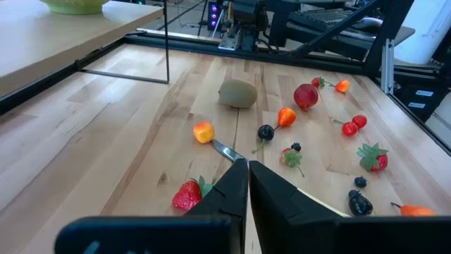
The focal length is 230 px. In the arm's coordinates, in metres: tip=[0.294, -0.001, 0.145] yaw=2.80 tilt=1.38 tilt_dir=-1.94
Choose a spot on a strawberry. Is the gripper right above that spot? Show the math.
Strawberry: at (188, 196)
Where the gripper would land: below the image
Gap right in the image ≈ -0.037 m
Gap up in the image ≈ 0.083 m
Image right, in the arm's axes = (cos(yaw), sin(yaw)) = (cos(2.80), sin(2.80)) = (-0.942, 0.335)
Image up, in the arm's axes = (-sin(yaw), cos(yaw)) = (-0.335, -0.942)
Move = gap right × image right + gap up × image up = -0.037 × (-0.942, 0.335) + 0.083 × (-0.335, -0.942) = (0.007, -0.091) m
Target = tip + move = (0.294, -0.001) + (0.007, -0.091) = (0.301, -0.092) m
Length of the move = √(0.007² + (-0.091)²) = 0.091 m
Lined up (within 0.02 m)? 0.091 ≥ 0.02, so no
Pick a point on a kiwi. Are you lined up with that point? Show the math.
Kiwi: at (237, 91)
Where the gripper would land: below the image
Gap right in the image ≈ 0.016 m
Gap up in the image ≈ 0.306 m
Image right, in the arm's axes = (cos(yaw), sin(yaw)) = (cos(2.80), sin(2.80)) = (-0.942, 0.335)
Image up, in the arm's axes = (-sin(yaw), cos(yaw)) = (-0.335, -0.942)
Move = gap right × image right + gap up × image up = 0.016 × (-0.942, 0.335) + 0.306 × (-0.335, -0.942) = (-0.118, -0.283) m
Target = tip + move = (0.294, -0.001) + (-0.118, -0.283) = (0.176, -0.284) m
Length of the move = √((-0.118)² + (-0.283)²) = 0.307 m
Lined up (within 0.02 m)? 0.307 ≥ 0.02, so no
